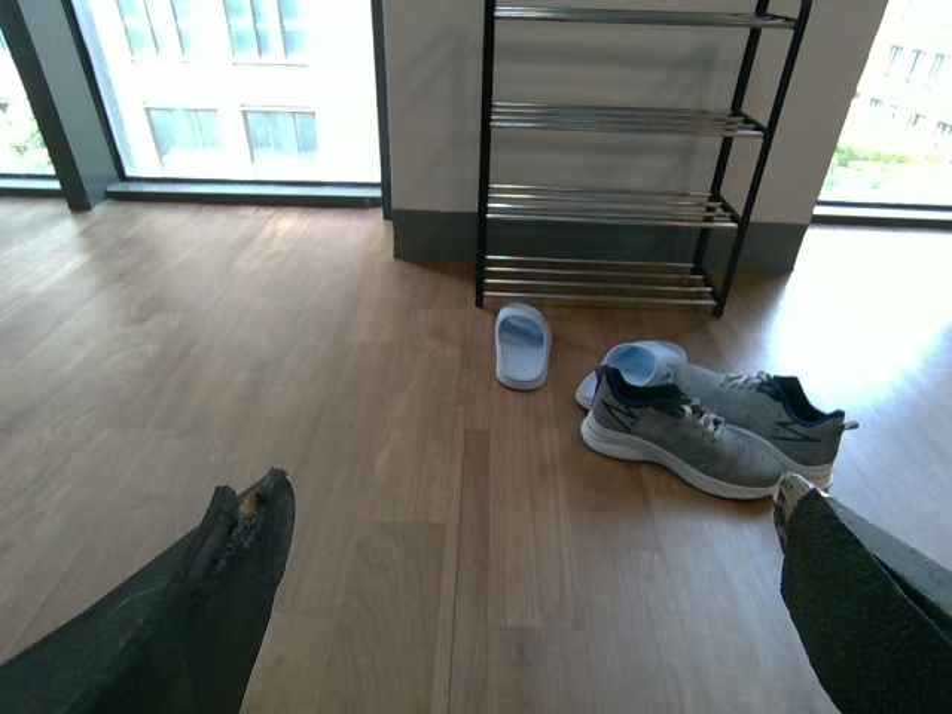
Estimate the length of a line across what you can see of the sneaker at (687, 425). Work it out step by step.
Actual size ≈ 9.4 cm
Endpoints: (672, 468), (697, 401)
Size in the image = √((697 - 672)² + (468 - 401)²) = 72 px
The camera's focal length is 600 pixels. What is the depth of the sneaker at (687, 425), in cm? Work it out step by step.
Depth = focal length · actual size / size in the image = 600 · 9.4 / 72 = 78.3 cm
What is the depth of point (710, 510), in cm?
75.4
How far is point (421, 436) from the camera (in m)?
0.866
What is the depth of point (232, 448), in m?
0.841
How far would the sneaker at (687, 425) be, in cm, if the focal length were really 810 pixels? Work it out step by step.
Depth = focal length · actual size / size in the image = 810 · 9.4 / 72 = 105.8 cm
